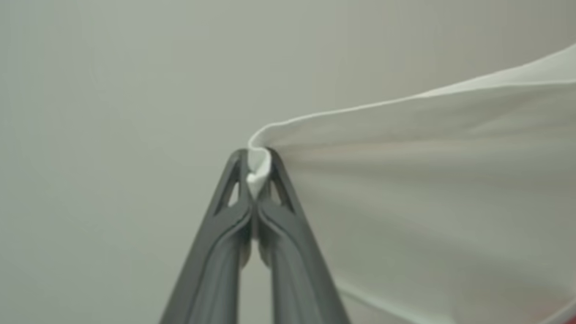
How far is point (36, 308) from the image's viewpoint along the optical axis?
37.0 cm

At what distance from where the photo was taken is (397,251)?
0.167 m

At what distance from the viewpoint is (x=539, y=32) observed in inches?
13.55

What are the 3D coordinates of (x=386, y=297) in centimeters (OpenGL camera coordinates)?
(4.4, -6.0, -17.0)

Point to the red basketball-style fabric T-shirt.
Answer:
(476, 200)

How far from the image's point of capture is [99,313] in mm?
371

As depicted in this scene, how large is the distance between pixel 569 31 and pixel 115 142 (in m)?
0.447

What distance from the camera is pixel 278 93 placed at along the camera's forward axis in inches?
13.60

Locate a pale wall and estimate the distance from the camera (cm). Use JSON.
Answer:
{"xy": [102, 31], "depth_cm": 33.2}

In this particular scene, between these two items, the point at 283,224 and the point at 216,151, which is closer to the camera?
the point at 283,224

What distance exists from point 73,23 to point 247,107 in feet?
0.657

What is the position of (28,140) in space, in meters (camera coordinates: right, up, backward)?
(-0.274, 0.022, -0.344)

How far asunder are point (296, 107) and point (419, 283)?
212 millimetres

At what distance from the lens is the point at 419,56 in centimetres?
34.6

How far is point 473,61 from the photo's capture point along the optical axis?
34.7cm

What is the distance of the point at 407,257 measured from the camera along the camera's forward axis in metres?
0.170

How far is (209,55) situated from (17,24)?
8.32 inches

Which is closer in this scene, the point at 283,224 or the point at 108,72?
the point at 283,224
